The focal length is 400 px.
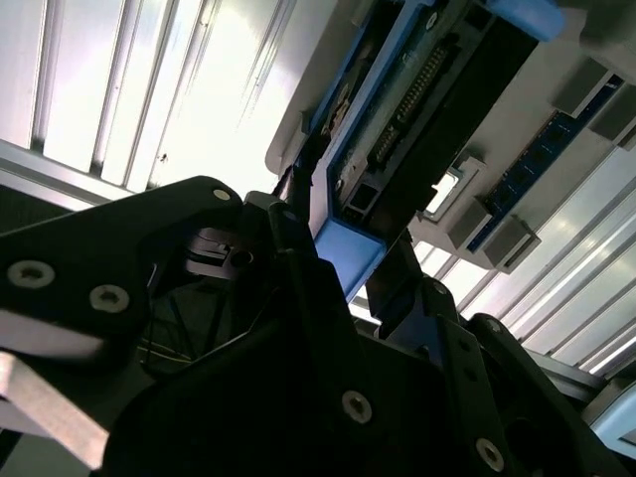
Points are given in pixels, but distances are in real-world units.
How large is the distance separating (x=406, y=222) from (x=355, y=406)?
70 mm

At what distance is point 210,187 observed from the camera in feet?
0.36

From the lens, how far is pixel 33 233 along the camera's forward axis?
72mm

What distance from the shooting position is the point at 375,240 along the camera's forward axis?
124 mm

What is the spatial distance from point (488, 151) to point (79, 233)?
260 millimetres

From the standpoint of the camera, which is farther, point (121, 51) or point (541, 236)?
point (541, 236)

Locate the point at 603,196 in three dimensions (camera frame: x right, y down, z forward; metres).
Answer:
(0.219, -0.030, 0.296)

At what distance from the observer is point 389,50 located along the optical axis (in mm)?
134

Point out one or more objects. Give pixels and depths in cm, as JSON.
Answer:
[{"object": "disk", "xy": [347, 247], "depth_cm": 12.4}]

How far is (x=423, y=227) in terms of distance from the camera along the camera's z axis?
0.30 m

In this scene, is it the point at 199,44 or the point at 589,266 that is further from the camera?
the point at 589,266

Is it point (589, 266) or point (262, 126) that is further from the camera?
point (589, 266)

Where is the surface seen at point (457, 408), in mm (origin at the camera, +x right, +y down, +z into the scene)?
(27, 33, 75)

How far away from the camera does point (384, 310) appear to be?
13.3cm

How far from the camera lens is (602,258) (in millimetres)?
327

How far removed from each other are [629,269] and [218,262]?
1.224 feet

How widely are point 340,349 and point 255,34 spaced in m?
0.22

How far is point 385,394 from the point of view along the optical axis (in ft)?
0.26
